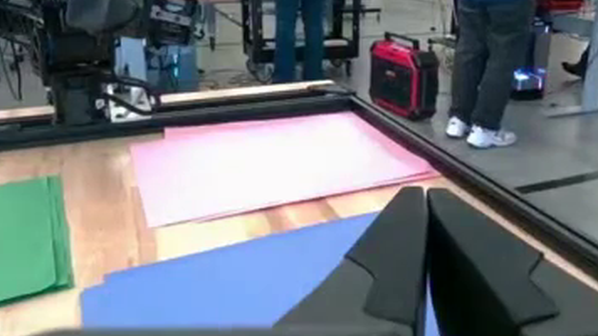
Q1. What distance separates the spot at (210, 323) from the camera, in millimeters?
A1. 389 mm

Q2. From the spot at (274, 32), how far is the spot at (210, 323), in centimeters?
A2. 303 cm

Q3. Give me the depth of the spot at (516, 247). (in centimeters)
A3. 7 cm

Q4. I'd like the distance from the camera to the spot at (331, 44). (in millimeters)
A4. 3534 mm

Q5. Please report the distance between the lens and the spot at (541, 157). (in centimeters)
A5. 236 cm

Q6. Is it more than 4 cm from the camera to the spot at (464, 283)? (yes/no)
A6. yes

